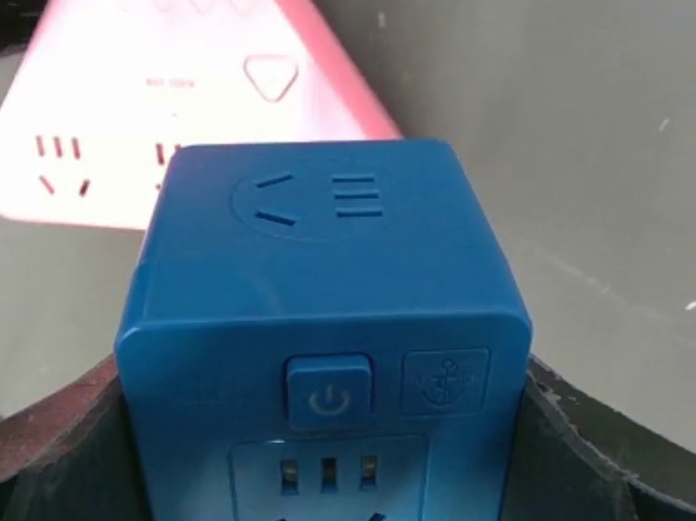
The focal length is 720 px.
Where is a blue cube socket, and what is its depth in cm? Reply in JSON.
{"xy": [323, 345], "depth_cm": 9.9}
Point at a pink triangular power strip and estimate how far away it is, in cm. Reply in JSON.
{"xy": [181, 35], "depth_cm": 20.7}
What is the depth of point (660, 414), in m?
0.27
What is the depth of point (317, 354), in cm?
9.9
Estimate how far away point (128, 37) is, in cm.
20.9
